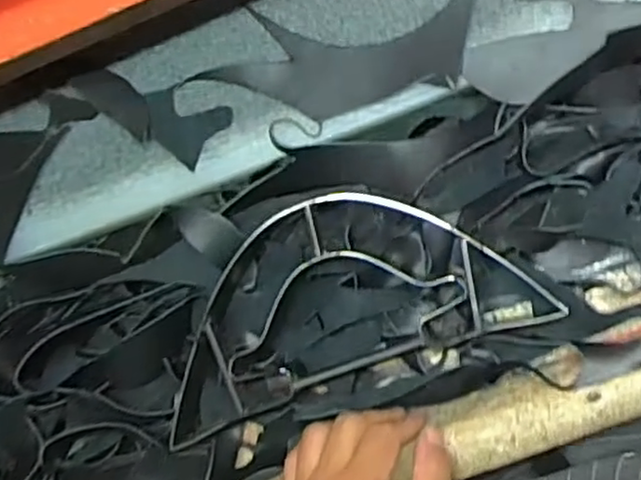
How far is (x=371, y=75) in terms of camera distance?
1.463ft

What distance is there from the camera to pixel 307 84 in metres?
0.457

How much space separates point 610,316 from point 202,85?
1.015 ft

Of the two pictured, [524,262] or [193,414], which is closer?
[524,262]

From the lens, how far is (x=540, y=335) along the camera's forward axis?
423 millimetres

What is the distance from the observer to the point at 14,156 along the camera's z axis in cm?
51.0

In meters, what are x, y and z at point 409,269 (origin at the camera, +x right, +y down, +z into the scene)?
(0.061, 0.020, 0.460)

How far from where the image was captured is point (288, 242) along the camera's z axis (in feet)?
1.603

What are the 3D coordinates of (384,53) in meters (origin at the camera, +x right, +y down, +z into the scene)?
(0.043, -0.123, 0.444)

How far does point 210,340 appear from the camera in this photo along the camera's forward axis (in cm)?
46.3

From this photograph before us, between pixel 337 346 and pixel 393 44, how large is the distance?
8.02 inches

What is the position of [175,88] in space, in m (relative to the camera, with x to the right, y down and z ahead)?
(-0.094, -0.103, 0.481)

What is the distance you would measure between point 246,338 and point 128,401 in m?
0.087

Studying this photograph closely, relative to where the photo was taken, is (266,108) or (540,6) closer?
(540,6)

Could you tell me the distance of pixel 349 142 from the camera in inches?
18.09

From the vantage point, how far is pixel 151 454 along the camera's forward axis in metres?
0.481

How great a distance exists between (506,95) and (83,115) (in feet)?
0.936

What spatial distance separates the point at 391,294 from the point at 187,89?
0.194 m

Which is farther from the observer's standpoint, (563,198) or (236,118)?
(236,118)

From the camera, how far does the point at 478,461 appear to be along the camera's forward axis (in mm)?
416

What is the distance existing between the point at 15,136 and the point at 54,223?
66mm
